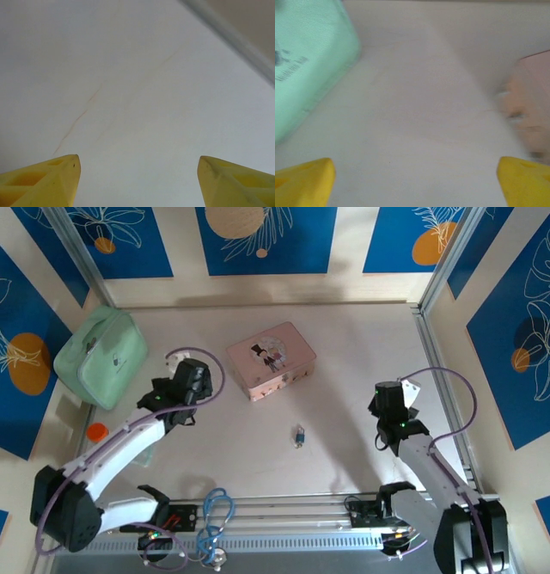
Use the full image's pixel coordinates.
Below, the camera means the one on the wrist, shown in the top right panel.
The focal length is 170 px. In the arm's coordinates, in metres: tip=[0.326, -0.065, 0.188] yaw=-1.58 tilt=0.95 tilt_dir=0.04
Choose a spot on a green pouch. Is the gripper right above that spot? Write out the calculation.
Green pouch: pixel (305, 64)
Where the gripper would land: (424, 184)
Offset right in the image ≈ -0.189 m
Offset up in the image ≈ 0.176 m
Image right, in the arm's axes = (cos(yaw), sin(yaw)) = (cos(-1.58), sin(-1.58)) = (-0.009, -1.000)
Image up, in the arm's axes = (-sin(yaw), cos(yaw)) = (1.000, -0.009)
Move = offset right · image right + offset up · image up = -0.189 · (-0.009, -1.000) + 0.176 · (1.000, -0.009) = (0.178, 0.187) m
New position = tip + move = (0.326, -0.065) + (0.178, 0.187) = (0.504, 0.122) m
Length of the move = √(0.178² + 0.187²) = 0.258 m
Lined up (within 0.02 m)? 0.258 ≥ 0.02, so no
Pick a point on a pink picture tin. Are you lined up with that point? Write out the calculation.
Pink picture tin: pixel (530, 112)
Where the gripper would land: (424, 184)
Offset right in the image ≈ 0.143 m
Offset up in the image ≈ 0.079 m
Image right, in the arm's axes = (cos(yaw), sin(yaw)) = (cos(-1.58), sin(-1.58)) = (-0.009, -1.000)
Image up, in the arm's axes = (-sin(yaw), cos(yaw)) = (1.000, -0.009)
Move = offset right · image right + offset up · image up = 0.143 · (-0.009, -1.000) + 0.079 · (1.000, -0.009) = (0.078, -0.144) m
New position = tip + move = (0.326, -0.065) + (0.078, -0.144) = (0.404, -0.209) m
Length of the move = √(0.078² + (-0.144)²) = 0.164 m
Lined up (within 0.02 m)? 0.164 ≥ 0.02, so no
